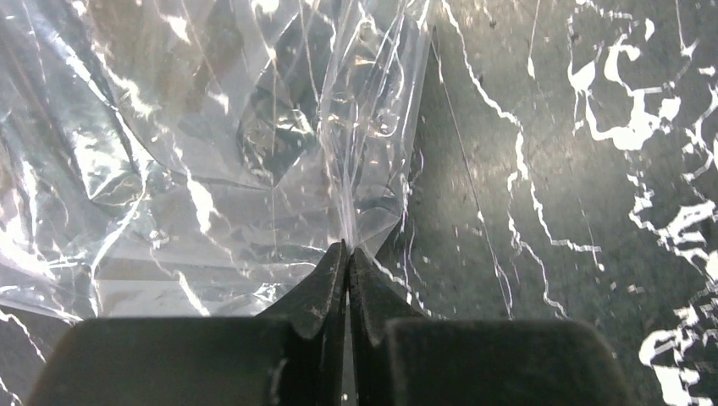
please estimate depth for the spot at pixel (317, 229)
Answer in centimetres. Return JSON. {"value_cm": 17.8}
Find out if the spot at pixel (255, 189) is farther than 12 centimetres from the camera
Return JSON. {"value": true}
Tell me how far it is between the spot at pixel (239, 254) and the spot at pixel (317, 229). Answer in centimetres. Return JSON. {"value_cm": 4.6}
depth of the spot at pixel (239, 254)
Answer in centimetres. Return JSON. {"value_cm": 19.0}
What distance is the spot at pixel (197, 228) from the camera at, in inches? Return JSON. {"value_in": 7.4}
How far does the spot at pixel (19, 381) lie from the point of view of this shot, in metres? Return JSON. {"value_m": 0.260}
